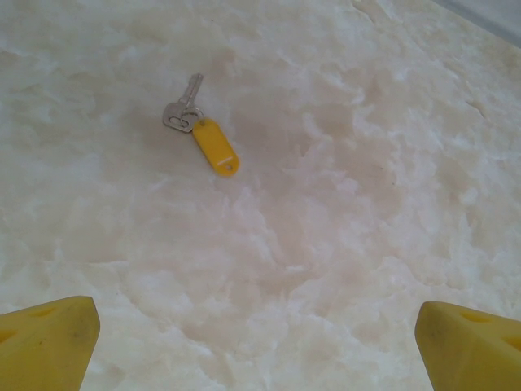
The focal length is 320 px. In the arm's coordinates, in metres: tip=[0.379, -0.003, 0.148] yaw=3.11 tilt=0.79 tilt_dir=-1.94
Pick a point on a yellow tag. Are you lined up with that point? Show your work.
Yellow tag: at (216, 147)
Spot straight below the gripper: (194, 299)
Offset right in the image ~ 0.010 m
Offset up in the image ~ 0.110 m
Image right, in the arm's axes = (cos(yaw), sin(yaw)) = (cos(3.11), sin(3.11)) = (-1.000, 0.032)
Image up, in the arm's axes = (-sin(yaw), cos(yaw)) = (-0.032, -1.000)
Move = offset right * image right + offset up * image up = 0.010 * (-1.000, 0.032) + 0.110 * (-0.032, -1.000) = (-0.014, -0.110) m
New position = tip + move = (0.379, -0.003) + (-0.014, -0.110) = (0.365, -0.113) m
Length of the move = sqrt((-0.014)**2 + (-0.110)**2) = 0.111 m
Lined up (within 0.02 m)? 0.111 >= 0.02, so no
